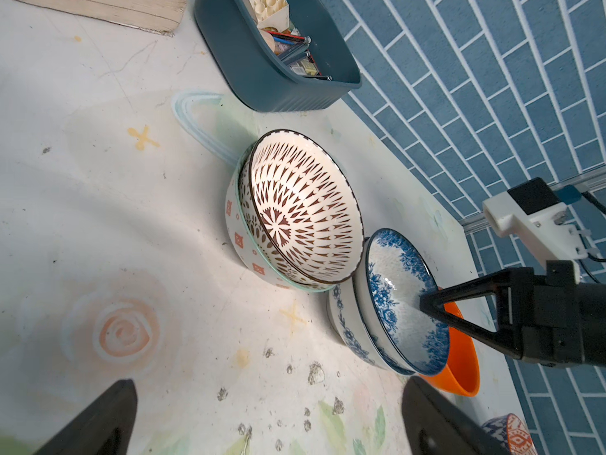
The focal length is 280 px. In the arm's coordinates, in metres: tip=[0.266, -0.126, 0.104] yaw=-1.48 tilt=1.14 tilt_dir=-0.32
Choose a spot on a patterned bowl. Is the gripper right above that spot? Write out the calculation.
Patterned bowl: pixel (392, 277)
Where the gripper would land: (157, 386)
Gap right in the picture ≈ 0.218 m
Gap up in the picture ≈ 0.097 m
Picture right, in the arm's axes = (cos(yaw), sin(yaw)) = (cos(-1.48), sin(-1.48)) = (0.091, -0.996)
Picture up, in the arm's axes = (-sin(yaw), cos(yaw)) = (0.996, 0.091)
Move = gap right × picture right + gap up × picture up = 0.218 × (0.091, -0.996) + 0.097 × (0.996, 0.091) = (0.116, -0.208) m
New position = tip + move = (0.266, -0.126) + (0.116, -0.208) = (0.382, -0.334) m
Distance to move = √(0.116² + (-0.208)²) = 0.238 m
Lined up (within 0.02 m)? 0.238 ≥ 0.02, so no
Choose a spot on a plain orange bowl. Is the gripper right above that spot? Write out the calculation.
Plain orange bowl: pixel (453, 380)
Where the gripper would land: (157, 386)
Gap right in the picture ≈ 0.262 m
Gap up in the picture ≈ 0.005 m
Picture right, in the arm's axes = (cos(yaw), sin(yaw)) = (cos(-1.48), sin(-1.48)) = (0.091, -0.996)
Picture up, in the arm's axes = (-sin(yaw), cos(yaw)) = (0.996, 0.091)
Move = gap right × picture right + gap up × picture up = 0.262 × (0.091, -0.996) + 0.005 × (0.996, 0.091) = (0.029, -0.260) m
New position = tip + move = (0.266, -0.126) + (0.029, -0.260) = (0.295, -0.386) m
Distance to move = √(0.029² + (-0.260)²) = 0.262 m
Lined up (within 0.02 m)? 0.262 ≥ 0.02, so no
